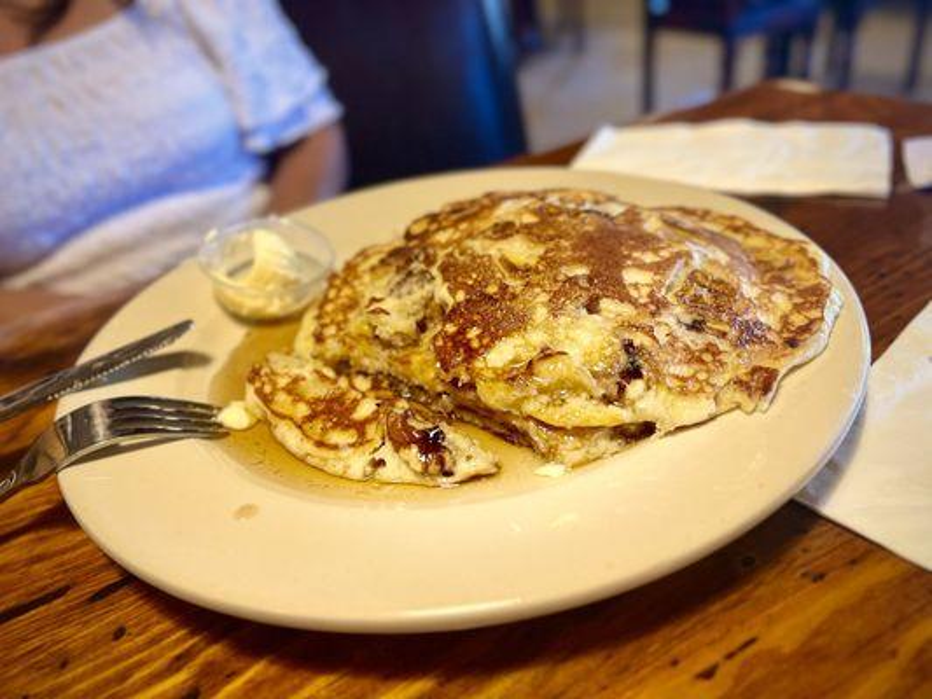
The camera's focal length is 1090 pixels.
sensor-to-white paper napkin at column 751, row 158 distance (centimeters) = 61.4
camera range to the fork tine at column 166, row 430 (centimeters) = 41.5
farther object (the white ceramic plate | the surface at column 128, row 166) = surface at column 128, row 166
the surface at column 852, row 343 range from camera (centimeters) = 40.3
measured depth of the golden brown pancake at column 574, row 317 (centimeters) = 41.3
the surface at column 609, row 430 camera range (centimeters) = 39.9
camera depth of the surface at column 520, row 516 (centimeters) = 36.5
